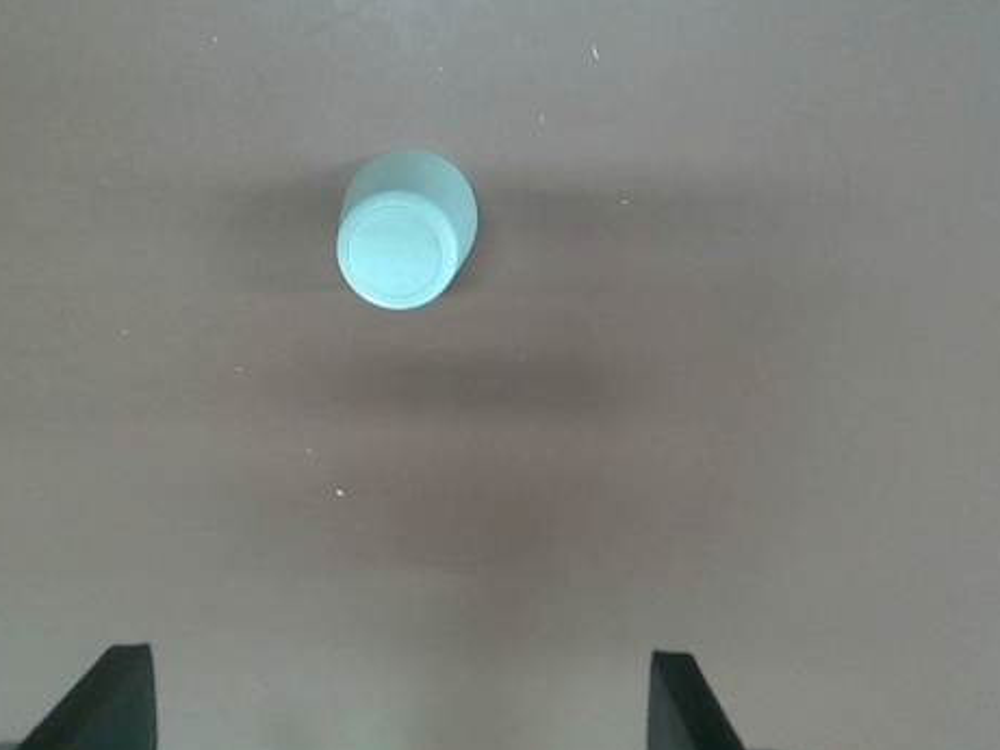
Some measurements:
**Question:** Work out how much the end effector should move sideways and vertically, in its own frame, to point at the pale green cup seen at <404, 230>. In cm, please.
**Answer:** left: 1.5 cm; up: 9.5 cm

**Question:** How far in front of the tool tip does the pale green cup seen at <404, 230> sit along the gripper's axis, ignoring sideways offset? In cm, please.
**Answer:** 23.5 cm

